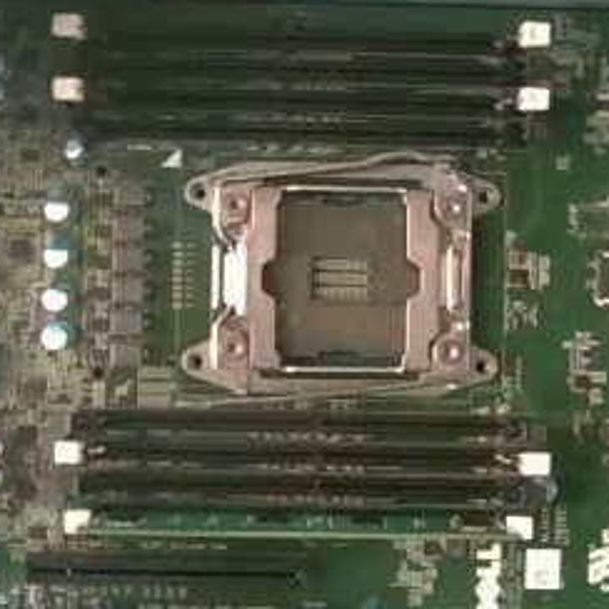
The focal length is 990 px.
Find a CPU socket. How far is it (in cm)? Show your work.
Position in the image: (340, 265)
Edges: (213, 275), (470, 275)
Size in pixels = 470 - 213 = 257 px
True size ≈ 8.4 cm
Distance from the camera = focal length × true size / size in pixels = 990 × 8.4 / 257 = 32.4 cm
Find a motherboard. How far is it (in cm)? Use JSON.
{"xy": [280, 295], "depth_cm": 32.2}
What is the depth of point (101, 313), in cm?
32.5
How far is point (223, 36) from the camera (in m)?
0.33
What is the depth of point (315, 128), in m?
0.32
